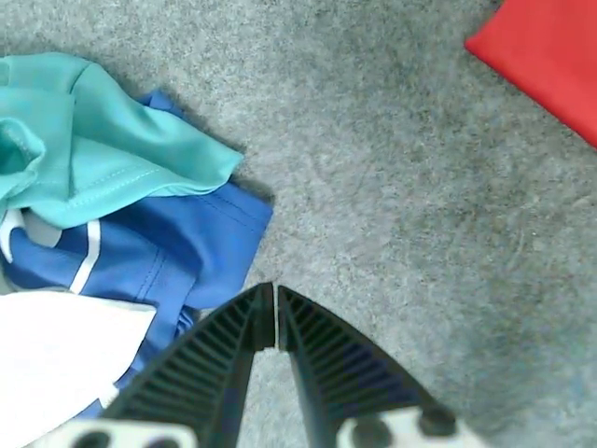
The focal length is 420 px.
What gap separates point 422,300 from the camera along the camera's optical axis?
24.5cm

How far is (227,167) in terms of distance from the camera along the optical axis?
0.228 meters

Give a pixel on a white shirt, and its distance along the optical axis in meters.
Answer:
(57, 358), 0.208 meters

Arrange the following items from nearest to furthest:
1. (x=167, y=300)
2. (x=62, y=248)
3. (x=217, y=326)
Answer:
(x=217, y=326) < (x=62, y=248) < (x=167, y=300)

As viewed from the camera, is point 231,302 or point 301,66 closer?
point 231,302

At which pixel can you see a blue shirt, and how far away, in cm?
[176, 253], 22.1 cm

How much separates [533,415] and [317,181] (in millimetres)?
190

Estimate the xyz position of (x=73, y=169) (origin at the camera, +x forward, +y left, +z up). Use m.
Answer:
(0.195, 0.103, 0.025)

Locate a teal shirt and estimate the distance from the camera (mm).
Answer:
[103,148], 202 mm

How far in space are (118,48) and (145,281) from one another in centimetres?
13.1

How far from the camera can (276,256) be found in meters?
0.249

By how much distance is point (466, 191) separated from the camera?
0.232 metres

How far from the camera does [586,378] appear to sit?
0.803ft

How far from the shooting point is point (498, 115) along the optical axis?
0.223 m

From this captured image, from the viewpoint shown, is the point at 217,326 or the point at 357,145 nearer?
the point at 217,326

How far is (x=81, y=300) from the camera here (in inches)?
7.84

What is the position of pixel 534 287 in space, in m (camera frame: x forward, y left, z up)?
(0.238, -0.134, -0.035)

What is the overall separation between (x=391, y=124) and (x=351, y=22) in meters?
0.057

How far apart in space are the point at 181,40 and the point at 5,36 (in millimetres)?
105

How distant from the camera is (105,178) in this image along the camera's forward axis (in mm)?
198
